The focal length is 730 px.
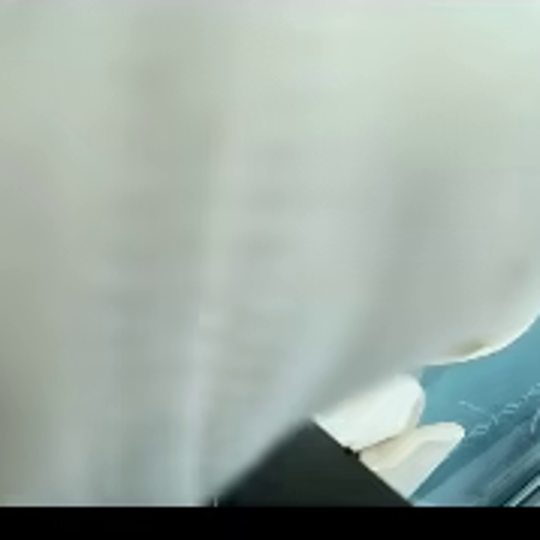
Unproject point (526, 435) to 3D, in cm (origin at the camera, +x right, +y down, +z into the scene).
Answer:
(15.0, 9.8, 43.7)

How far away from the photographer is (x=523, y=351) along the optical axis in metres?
0.399

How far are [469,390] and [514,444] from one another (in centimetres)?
8.8

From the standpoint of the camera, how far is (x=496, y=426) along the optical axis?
1.310 feet

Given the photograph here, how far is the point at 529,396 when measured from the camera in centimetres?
42.2

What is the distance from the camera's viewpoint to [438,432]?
1.144 ft

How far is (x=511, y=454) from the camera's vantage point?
1.401ft

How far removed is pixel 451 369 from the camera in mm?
343

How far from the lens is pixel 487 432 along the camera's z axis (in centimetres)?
39.2

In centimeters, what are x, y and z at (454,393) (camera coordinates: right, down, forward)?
(8.8, 5.9, 35.2)

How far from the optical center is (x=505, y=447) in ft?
1.368

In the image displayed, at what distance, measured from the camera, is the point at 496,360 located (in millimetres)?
375

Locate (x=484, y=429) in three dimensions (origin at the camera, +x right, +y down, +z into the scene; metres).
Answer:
(0.112, 0.084, 0.389)
